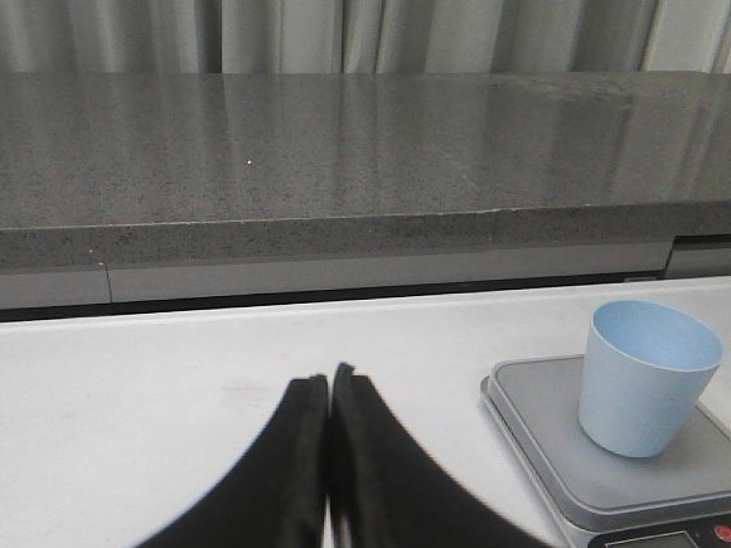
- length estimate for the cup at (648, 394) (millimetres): 100
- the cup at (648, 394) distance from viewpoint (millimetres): 370
